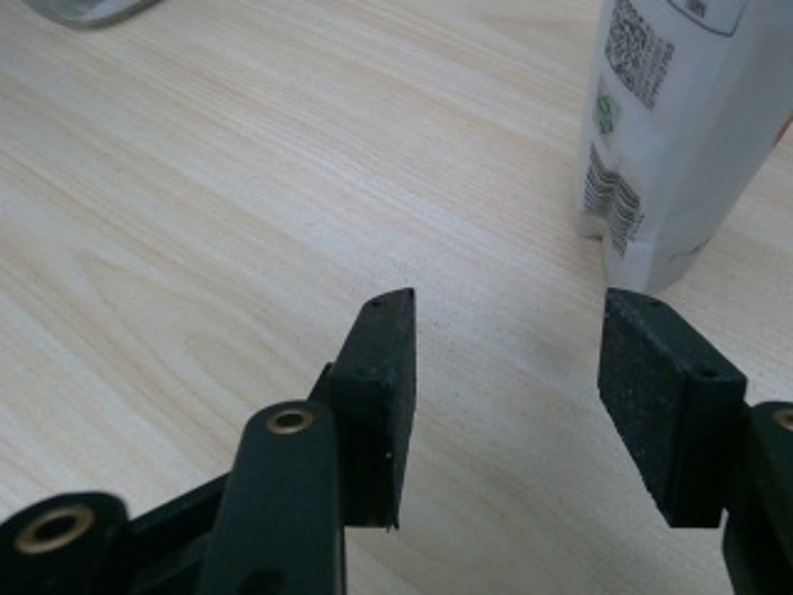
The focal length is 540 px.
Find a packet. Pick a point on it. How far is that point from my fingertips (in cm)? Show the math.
Where the fingertips would meet: at (505, 328), depth ~ 11.2 cm
Packet: at (709, 68), depth ~ 9.0 cm
Ahead = object depth - fingertip depth = 9.0 - 11.2 = -2.2 cm
Right of the fingertips ~ 3.3 cm
Down from the fingertips ~ -4.5 cm
Straight-line distance = sqrt(ahead**2 + right**2 + down**2) = sqrt((-2.2)**2 + 3.3**2 + (-4.5)**2) = 6.0 cm
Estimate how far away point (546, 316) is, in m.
0.16
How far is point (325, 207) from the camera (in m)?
0.18
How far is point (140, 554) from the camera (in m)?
0.06
